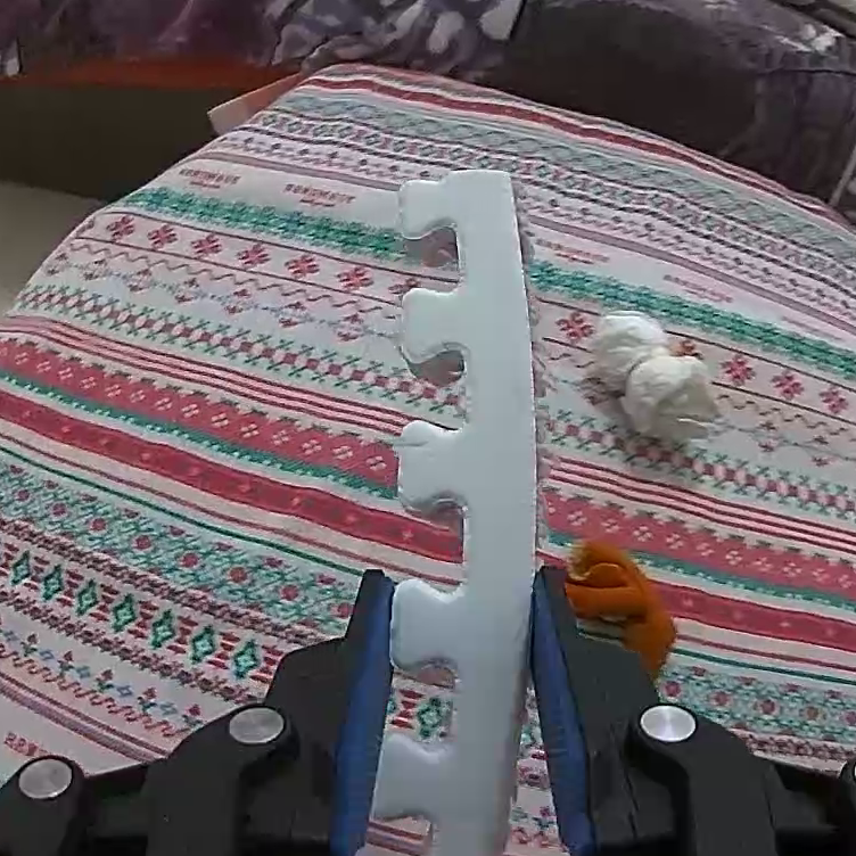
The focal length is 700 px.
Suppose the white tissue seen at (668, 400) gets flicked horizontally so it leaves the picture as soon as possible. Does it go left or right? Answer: Right
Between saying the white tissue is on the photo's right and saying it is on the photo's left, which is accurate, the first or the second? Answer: The first
